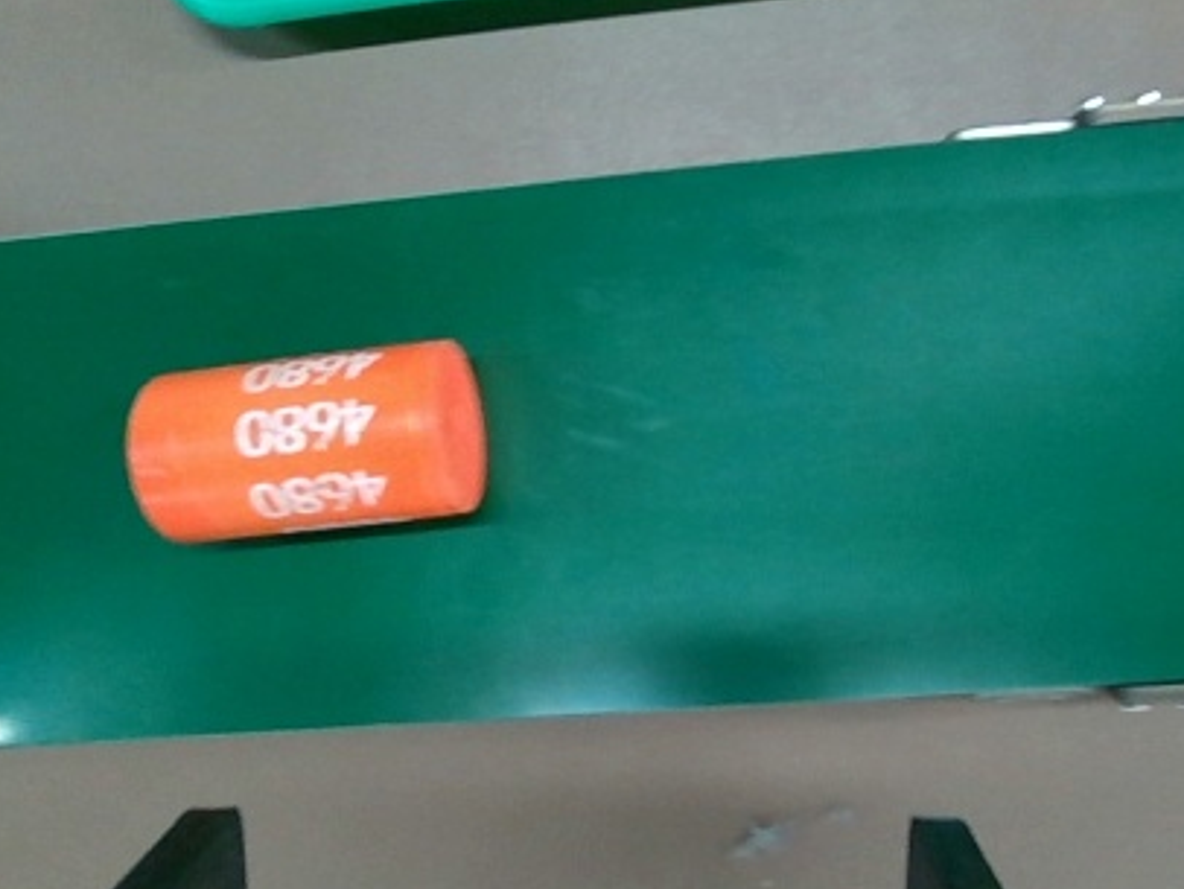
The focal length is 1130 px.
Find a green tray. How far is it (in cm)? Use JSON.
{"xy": [992, 415], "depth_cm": 30.3}
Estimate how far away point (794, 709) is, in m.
0.38
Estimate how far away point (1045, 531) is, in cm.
30.3
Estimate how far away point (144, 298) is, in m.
0.32
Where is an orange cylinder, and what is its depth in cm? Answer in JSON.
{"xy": [357, 438], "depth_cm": 28.1}
